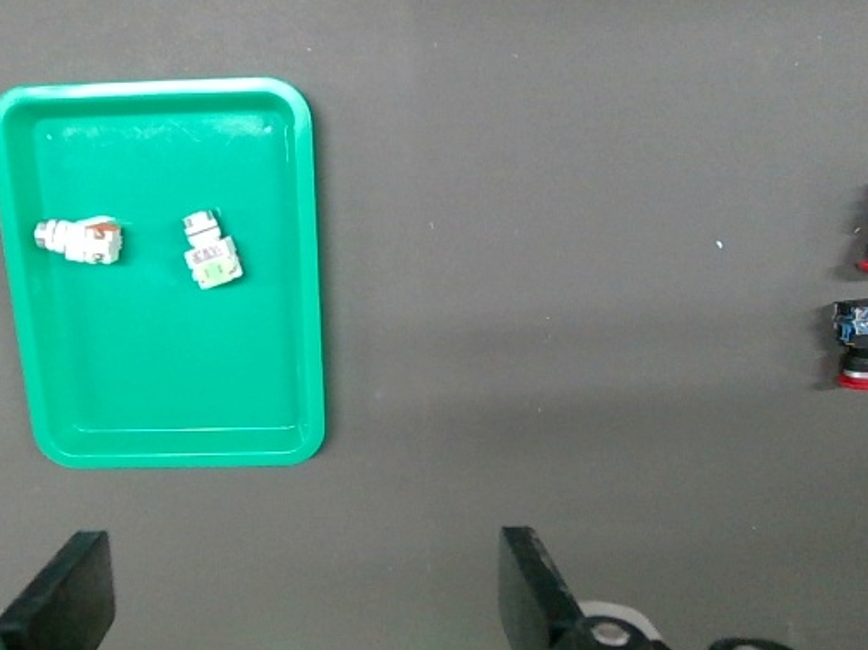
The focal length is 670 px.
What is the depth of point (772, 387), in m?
0.604
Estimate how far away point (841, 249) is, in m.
0.572
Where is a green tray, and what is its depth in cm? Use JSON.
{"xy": [150, 369], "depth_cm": 61.5}
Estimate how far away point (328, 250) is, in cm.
58.4
